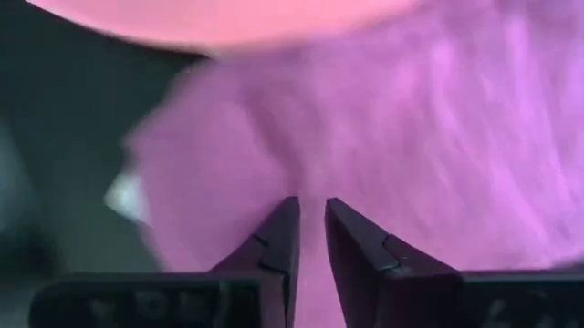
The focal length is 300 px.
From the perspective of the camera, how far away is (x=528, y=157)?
0.11 m

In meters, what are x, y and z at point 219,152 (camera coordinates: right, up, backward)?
(-0.026, 0.004, -0.109)

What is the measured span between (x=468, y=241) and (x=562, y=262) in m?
0.04

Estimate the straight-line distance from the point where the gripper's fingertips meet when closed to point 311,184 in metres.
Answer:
0.01

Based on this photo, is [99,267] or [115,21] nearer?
[115,21]

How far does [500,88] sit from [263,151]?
89 mm

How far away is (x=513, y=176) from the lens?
0.368 ft

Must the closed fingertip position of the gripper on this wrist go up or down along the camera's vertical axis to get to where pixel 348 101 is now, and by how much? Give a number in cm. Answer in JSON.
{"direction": "up", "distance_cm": 4.1}

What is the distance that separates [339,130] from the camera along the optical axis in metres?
0.11

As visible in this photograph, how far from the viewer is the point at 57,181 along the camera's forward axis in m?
0.12

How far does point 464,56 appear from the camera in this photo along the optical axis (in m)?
0.10

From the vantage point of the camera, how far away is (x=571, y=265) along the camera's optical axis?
11.8cm

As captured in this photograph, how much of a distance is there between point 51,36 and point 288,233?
4.51 inches

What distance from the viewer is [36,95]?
0.371 ft

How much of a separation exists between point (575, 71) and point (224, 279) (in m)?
0.14

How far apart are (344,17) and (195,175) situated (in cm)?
7.8

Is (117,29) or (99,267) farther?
(99,267)

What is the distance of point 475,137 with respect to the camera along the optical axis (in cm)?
11.0

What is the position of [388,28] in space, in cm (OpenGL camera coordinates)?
(3.5, 4.8, -10.5)

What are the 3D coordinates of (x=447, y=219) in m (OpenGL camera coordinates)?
(0.061, -0.021, -0.114)

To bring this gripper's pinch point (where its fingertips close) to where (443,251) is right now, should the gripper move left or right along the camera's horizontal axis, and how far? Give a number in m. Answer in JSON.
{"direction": "right", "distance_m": 0.050}

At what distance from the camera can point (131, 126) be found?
112mm

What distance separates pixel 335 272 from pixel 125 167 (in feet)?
0.29

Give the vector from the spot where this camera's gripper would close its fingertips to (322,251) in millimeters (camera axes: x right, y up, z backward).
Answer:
(2, -16, -5)
